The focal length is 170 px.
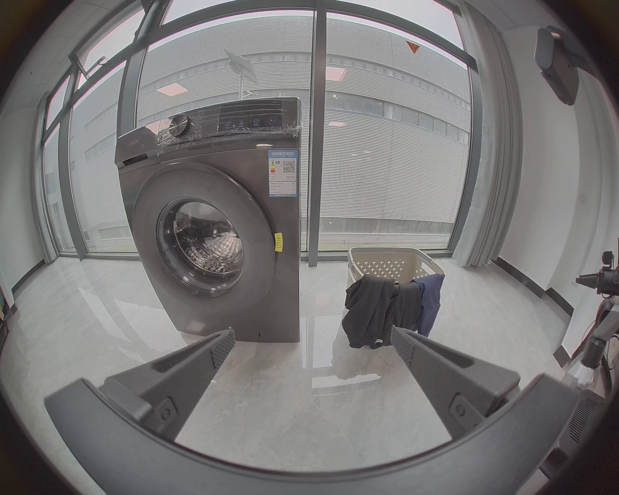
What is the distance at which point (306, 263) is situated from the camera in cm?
129.1

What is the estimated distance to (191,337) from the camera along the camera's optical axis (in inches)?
24.51

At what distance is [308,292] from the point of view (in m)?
0.980

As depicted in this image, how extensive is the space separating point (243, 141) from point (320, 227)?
98.6cm

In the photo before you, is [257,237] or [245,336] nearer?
[257,237]

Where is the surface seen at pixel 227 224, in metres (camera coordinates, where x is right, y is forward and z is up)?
(-0.220, 0.425, 0.062)

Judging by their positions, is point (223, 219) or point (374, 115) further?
point (374, 115)

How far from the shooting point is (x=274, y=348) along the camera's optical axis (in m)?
0.639

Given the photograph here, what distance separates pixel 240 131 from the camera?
31.0 cm

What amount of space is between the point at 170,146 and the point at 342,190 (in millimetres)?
1062

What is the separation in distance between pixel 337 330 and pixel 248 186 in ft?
2.304

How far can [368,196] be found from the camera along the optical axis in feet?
3.951

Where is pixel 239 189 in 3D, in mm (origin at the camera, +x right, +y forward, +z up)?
(-153, 340, 126)

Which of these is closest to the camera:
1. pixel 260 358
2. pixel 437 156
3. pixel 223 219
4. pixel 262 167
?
pixel 262 167

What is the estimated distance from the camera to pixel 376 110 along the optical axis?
0.927 m

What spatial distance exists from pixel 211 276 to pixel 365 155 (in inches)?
46.86

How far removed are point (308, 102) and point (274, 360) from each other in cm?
138.2

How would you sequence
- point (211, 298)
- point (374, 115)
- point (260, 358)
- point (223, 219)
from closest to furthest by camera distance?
point (223, 219) < point (211, 298) < point (260, 358) < point (374, 115)

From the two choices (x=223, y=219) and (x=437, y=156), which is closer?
(x=223, y=219)

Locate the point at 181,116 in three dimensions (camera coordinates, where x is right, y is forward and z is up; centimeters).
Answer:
(-30.8, 27.8, 31.9)

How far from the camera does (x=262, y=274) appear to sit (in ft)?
1.447

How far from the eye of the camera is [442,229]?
4.555 feet

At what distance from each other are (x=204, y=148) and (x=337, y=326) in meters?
0.845
